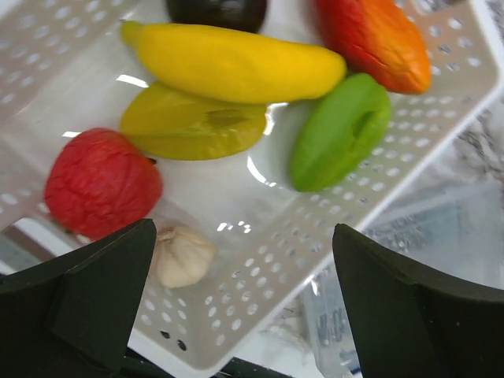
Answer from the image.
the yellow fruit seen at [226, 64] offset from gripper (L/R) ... Left by 9 mm
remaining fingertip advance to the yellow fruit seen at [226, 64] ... 79 mm
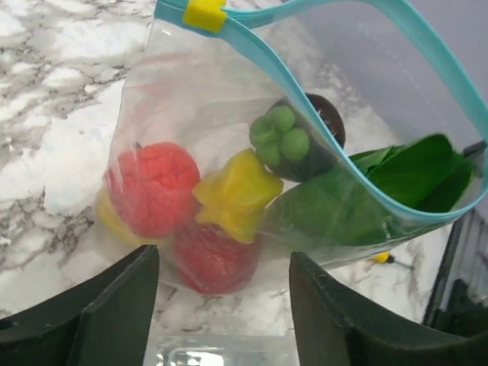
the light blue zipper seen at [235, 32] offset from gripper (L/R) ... Right by 6 mm
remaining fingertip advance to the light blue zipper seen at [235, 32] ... 78 mm
